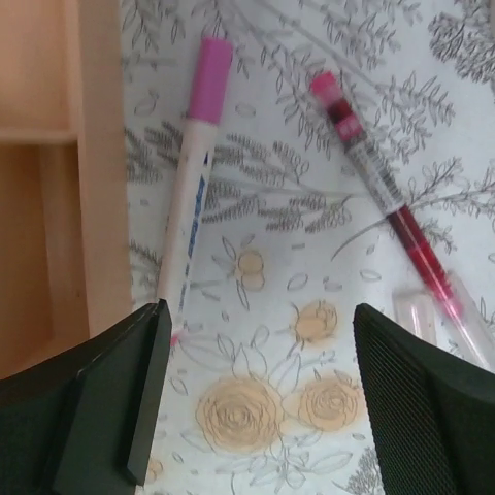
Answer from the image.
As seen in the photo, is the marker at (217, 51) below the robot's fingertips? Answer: No
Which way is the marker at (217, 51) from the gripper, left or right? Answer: Left
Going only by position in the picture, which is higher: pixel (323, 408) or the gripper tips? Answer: The gripper tips
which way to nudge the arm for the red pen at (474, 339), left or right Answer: Right
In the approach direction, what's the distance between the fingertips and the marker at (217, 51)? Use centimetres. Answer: Around 8.0 centimetres
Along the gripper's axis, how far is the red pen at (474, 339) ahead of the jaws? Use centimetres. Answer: Around 1.0 centimetres
